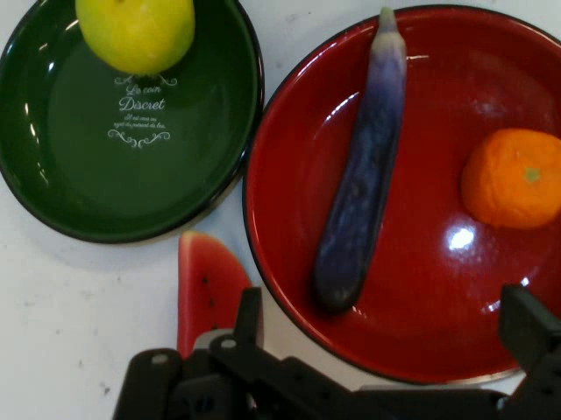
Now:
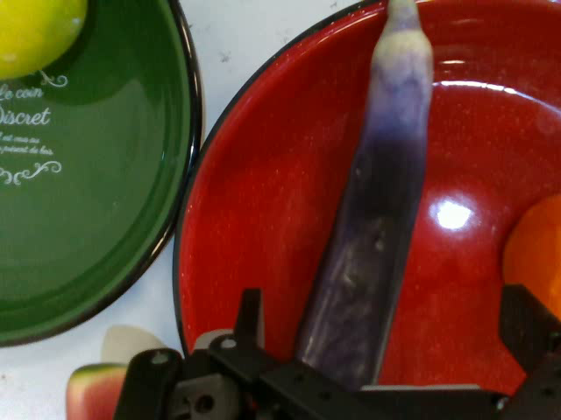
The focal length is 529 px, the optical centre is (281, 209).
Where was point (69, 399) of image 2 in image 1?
[181, 240]
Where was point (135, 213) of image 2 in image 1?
[216, 162]
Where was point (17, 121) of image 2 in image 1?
[142, 107]
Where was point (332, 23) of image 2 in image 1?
[346, 32]
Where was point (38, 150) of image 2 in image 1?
[155, 125]
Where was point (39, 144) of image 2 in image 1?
[156, 122]
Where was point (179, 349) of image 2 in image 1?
[241, 253]
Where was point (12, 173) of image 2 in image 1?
[137, 140]
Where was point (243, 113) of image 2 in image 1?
[290, 88]
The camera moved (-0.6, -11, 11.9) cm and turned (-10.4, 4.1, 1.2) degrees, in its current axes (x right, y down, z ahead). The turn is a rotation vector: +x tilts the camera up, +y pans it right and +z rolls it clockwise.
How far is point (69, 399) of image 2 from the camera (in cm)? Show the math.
Match in image 1: (181, 240)
Lens distortion: small
With the camera's turn undone = (181, 240) rotated by (10.4, -4.1, -1.2) degrees = (140, 146)
Parallax in y = 146 − 399 = -253 px
Pixels from centre = 146 − 209 = -63 px
Depth = (focal length × move down − pixels from centre × move ahead) / parallax = (529 × (-11) − (-63) × 11.9) / (-253) = (-5819 − (-749.7)) / (-253) = -5069.3 / (-253) = 20.0 cm
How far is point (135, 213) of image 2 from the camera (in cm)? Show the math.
Match in image 1: (216, 162)
Lens distortion: small
With the camera's turn undone = (216, 162) rotated by (10.4, -4.1, -1.2) degrees = (172, 63)
Parallax in y = 63 − 213 = -150 px
Pixels from centre = 63 − 209 = -146 px
Depth = (focal length × move down − pixels from centre × move ahead) / parallax = (529 × (-11) − (-146) × 11.9) / (-150) = (-5819 − (-1737.4)) / (-150) = -4081.6 / (-150) = 27.2 cm
